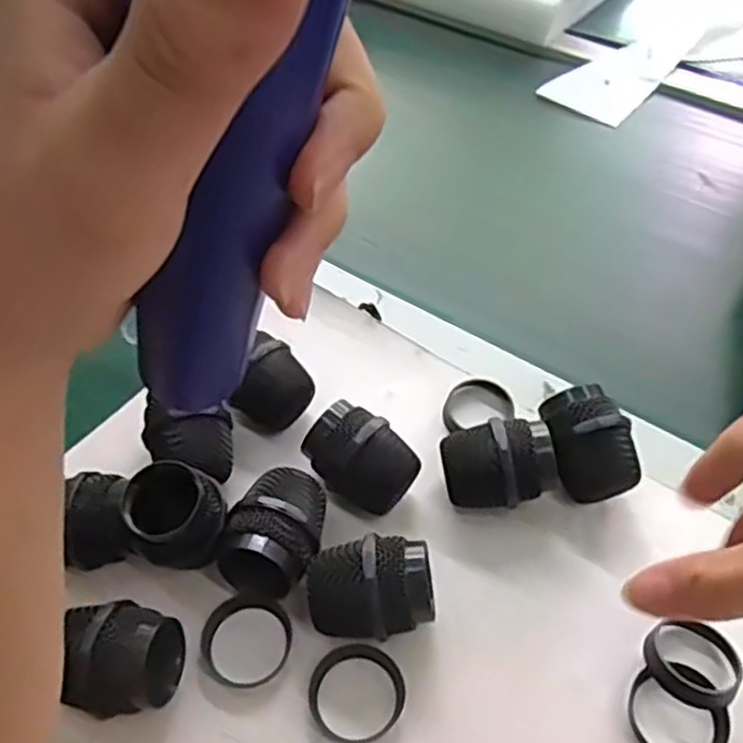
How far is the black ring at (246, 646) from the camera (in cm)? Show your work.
Opposite edges: (246, 592), (246, 689)
True span ~ 4.8 cm
Span in the image = 689 - 592 = 97 px
Focal length ~ 720 px
Depth = focal length * true span / span in the image = 720 * 4.8 / 97 = 35.6 cm
